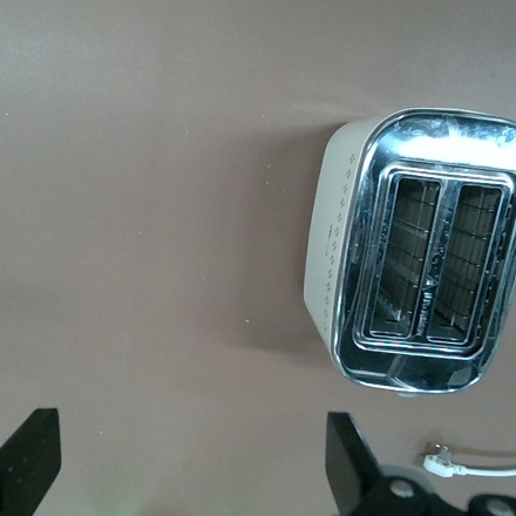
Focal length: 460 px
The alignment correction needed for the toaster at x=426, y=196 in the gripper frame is 19 centimetres right and 8 centimetres up.
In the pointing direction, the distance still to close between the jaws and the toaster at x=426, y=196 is 24 centimetres.
